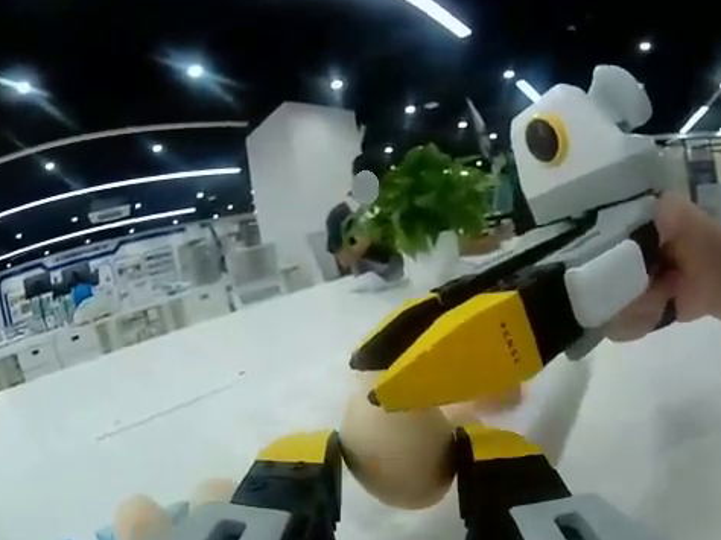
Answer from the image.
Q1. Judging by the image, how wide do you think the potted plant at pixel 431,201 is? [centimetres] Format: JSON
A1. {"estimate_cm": 22.0}

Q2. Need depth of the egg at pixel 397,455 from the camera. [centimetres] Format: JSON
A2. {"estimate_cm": 9.3}

